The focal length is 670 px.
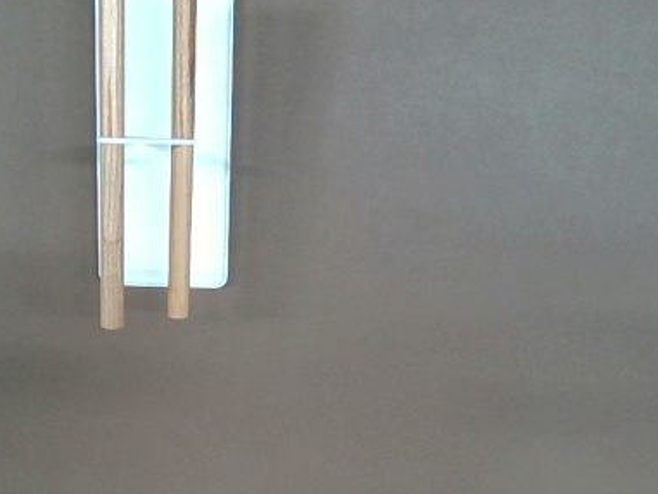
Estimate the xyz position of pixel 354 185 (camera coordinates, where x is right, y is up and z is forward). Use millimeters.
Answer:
(20, 49, 558)

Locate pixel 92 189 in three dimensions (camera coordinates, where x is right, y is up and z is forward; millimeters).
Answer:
(-192, 47, 529)

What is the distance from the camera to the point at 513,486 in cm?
61.9

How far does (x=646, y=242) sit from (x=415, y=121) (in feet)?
0.746

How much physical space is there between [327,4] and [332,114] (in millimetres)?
84

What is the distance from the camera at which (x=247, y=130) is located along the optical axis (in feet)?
1.769

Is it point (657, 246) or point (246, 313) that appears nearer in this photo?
point (246, 313)

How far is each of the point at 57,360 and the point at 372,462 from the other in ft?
0.955

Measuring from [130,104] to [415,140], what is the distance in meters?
0.229

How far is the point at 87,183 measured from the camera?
20.78 inches

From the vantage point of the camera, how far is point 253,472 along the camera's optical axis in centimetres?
58.4

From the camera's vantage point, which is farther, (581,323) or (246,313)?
(581,323)

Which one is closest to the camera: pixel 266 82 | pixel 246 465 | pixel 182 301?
pixel 182 301

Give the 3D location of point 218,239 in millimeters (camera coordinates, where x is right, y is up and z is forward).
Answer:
(-91, 6, 541)

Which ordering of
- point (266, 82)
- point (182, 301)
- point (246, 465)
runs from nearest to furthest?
point (182, 301) < point (266, 82) < point (246, 465)

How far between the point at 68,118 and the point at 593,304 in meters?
0.468

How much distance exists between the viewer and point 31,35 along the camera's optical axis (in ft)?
1.659

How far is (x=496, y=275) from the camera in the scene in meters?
0.587

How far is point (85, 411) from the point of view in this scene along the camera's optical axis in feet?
1.822

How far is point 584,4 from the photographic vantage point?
22.12 inches

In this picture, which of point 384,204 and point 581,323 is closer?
point 384,204

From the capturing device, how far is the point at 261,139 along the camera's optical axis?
1.777 feet

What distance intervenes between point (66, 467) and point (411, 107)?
0.426 metres
